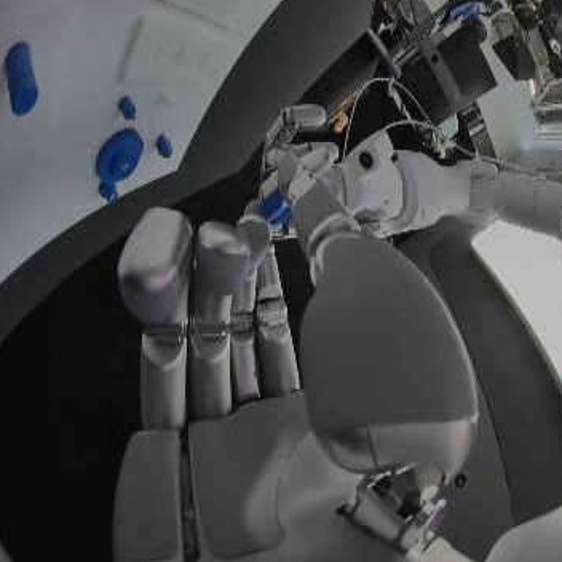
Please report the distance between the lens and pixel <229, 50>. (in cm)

20.1 cm.

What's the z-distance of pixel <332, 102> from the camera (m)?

1.148 m.

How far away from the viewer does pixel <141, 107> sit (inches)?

6.8 in.

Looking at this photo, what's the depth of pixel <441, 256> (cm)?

188.2 cm.

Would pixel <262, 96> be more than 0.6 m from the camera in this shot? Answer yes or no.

No.

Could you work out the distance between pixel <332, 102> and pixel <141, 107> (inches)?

52.1 in.

